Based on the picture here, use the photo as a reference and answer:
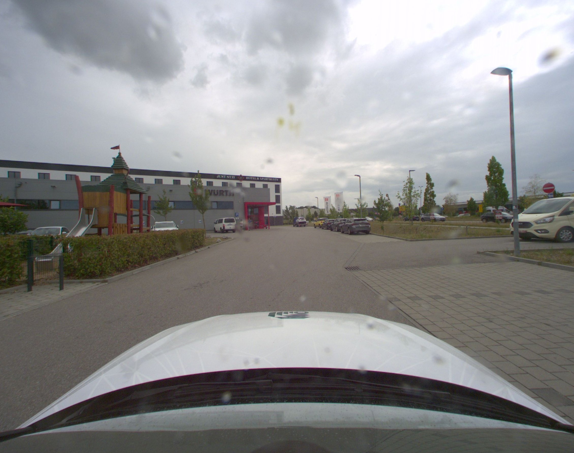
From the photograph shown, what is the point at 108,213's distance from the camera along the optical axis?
10.9m

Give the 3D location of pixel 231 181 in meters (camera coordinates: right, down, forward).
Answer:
(-15.55, -12.35, 68.24)

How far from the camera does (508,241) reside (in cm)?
1170

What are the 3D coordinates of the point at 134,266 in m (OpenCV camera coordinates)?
(-4.94, 1.27, 8.00)

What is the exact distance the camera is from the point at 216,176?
66.2 metres

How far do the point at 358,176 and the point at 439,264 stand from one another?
20.0 meters

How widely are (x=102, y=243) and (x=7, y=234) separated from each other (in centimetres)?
967

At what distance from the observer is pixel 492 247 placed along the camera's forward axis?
9973mm

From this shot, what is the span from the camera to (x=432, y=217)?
34993mm

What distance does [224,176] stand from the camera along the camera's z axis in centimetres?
6713

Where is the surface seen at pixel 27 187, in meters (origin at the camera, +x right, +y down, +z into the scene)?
(-28.04, -4.12, 26.30)

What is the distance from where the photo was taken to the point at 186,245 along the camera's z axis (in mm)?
11912

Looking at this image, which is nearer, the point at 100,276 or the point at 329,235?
the point at 100,276

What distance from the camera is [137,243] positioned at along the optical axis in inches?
318

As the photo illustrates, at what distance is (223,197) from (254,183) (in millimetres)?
35637

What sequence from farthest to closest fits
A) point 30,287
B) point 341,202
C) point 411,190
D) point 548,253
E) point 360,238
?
point 341,202, point 411,190, point 360,238, point 548,253, point 30,287

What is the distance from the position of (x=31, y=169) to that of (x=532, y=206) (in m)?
72.4

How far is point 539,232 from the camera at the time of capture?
10.9 metres

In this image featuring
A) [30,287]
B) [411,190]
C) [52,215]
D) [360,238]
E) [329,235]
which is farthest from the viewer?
[52,215]

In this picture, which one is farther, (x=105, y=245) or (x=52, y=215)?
(x=52, y=215)

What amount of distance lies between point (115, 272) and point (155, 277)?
4.28ft

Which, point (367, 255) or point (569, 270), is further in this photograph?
point (367, 255)

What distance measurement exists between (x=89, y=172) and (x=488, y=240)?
67070mm
